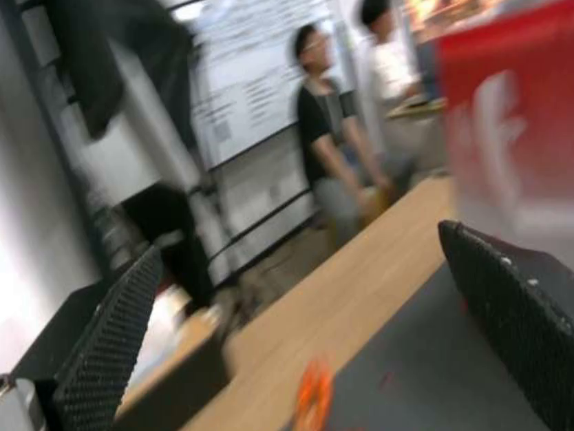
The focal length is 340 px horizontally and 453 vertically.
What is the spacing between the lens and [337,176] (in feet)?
6.09

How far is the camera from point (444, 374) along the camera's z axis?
42.9cm

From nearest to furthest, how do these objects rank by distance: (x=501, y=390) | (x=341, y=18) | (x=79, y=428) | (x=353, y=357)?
(x=79, y=428), (x=501, y=390), (x=353, y=357), (x=341, y=18)

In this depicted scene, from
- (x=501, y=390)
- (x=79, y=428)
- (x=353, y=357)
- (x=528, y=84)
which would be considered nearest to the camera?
(x=79, y=428)

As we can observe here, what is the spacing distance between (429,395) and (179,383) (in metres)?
0.36

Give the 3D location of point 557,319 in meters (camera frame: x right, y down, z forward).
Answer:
(0.059, 0.017, 0.076)

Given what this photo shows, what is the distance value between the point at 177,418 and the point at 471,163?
49.0 centimetres

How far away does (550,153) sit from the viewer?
30.4 cm

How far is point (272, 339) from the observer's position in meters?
0.63

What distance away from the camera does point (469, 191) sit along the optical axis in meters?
0.39

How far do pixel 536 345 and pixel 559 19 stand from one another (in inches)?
10.60

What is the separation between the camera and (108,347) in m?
0.08

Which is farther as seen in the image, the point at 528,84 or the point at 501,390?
the point at 501,390

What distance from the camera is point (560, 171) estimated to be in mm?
303

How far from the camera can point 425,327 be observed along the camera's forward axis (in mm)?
504

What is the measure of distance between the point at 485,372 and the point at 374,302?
211 millimetres

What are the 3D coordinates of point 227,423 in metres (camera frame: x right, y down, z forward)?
(-0.090, 0.235, 0.503)

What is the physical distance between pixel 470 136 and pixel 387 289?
0.31 m

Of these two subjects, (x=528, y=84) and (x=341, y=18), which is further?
(x=341, y=18)

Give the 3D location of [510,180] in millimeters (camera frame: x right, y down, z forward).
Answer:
(220, -26, 343)

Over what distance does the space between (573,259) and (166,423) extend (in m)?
0.53

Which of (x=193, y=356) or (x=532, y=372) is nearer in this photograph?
(x=532, y=372)

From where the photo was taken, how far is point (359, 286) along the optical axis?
0.66 meters
